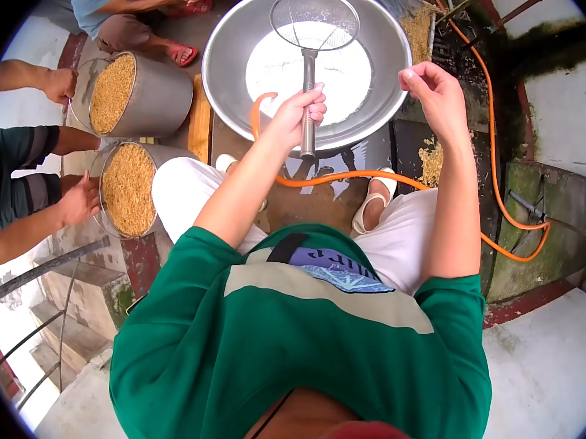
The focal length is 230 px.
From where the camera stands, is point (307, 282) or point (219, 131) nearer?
point (307, 282)

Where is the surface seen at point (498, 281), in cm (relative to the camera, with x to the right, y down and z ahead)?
(99.6, 30.4, 72.0)

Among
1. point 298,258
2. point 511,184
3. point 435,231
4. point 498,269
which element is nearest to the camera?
point 435,231

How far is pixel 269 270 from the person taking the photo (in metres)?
0.255

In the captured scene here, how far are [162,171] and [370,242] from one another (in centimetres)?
42.0

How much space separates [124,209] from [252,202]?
460 millimetres

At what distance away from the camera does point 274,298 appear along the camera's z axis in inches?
8.43

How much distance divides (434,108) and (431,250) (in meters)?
0.203

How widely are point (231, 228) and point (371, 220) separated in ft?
1.561

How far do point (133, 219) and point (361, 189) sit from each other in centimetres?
76.7

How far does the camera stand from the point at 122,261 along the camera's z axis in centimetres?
69.1

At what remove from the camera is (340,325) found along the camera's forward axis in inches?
7.93

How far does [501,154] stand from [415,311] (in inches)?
36.46

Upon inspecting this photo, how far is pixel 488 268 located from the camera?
0.758 metres

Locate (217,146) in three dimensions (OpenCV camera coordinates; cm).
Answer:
(-29.1, -28.1, 80.2)

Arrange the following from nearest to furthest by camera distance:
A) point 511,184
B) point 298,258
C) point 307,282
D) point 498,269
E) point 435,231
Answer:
point 307,282 < point 435,231 < point 298,258 < point 511,184 < point 498,269

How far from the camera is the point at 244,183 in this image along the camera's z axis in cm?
33.3

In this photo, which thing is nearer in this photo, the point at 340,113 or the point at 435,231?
the point at 435,231

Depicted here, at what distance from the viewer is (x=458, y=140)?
0.197 m

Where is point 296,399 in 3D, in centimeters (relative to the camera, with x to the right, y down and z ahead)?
(0.0, 14.7, 14.1)

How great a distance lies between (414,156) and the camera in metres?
0.704

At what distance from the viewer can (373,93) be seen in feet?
2.139

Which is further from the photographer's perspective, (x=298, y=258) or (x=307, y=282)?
(x=298, y=258)
